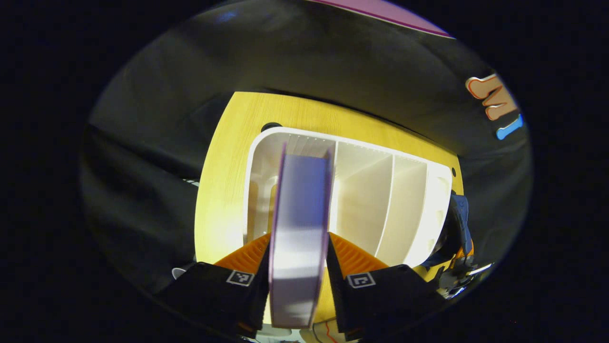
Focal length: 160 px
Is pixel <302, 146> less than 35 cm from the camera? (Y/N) Y
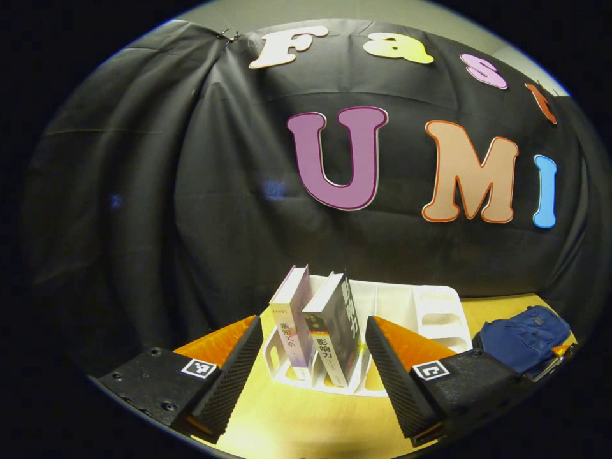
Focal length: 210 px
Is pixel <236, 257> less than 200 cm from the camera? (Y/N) Y
